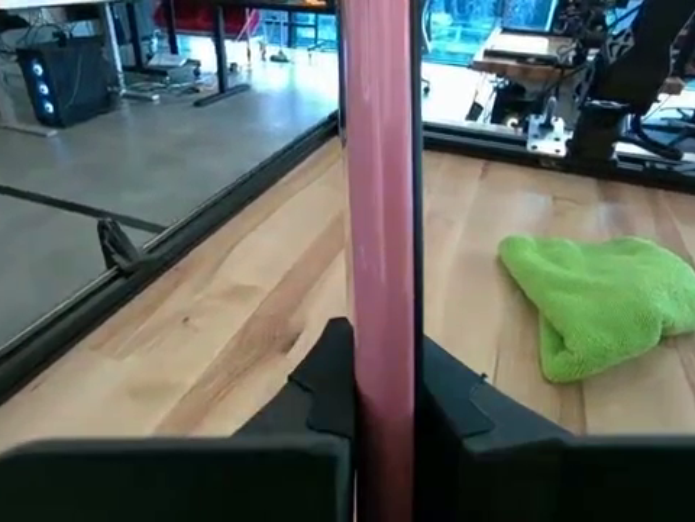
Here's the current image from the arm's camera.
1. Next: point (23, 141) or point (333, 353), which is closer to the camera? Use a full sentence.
Measured from the camera, the closer of point (23, 141) and point (333, 353) is point (333, 353).
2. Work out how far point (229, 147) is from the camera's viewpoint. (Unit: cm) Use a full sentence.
The z-distance from the camera to point (229, 147) is 268 cm.
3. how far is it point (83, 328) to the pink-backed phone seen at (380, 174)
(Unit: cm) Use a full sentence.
Measured in 3D, the distance from point (83, 328) to the pink-backed phone seen at (380, 174) is 34 cm.
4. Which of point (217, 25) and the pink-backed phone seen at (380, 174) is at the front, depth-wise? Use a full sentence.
Comparing how far point (217, 25) and the pink-backed phone seen at (380, 174) are from the camera, the nearer is the pink-backed phone seen at (380, 174).
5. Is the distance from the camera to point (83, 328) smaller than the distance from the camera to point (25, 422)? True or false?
false
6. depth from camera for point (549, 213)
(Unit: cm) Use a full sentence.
The picture puts point (549, 213) at a depth of 52 cm.
